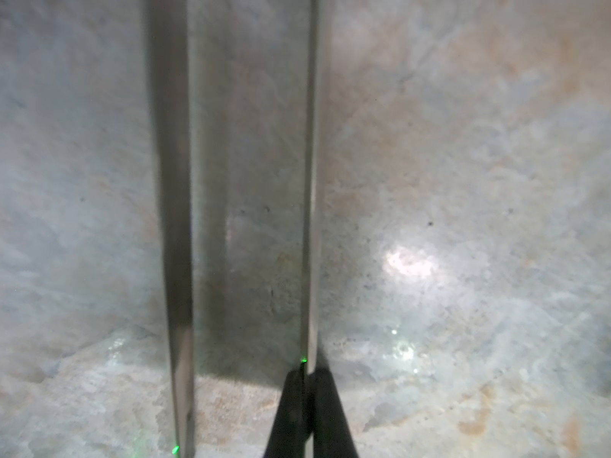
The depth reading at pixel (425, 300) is 7.8 cm.
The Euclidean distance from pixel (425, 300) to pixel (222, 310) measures 6.3 cm.
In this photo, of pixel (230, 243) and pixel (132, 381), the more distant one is pixel (132, 381).
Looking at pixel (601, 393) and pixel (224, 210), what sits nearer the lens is pixel (224, 210).
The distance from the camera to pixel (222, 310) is 8.0 cm.
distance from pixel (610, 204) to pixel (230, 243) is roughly 10.0 cm
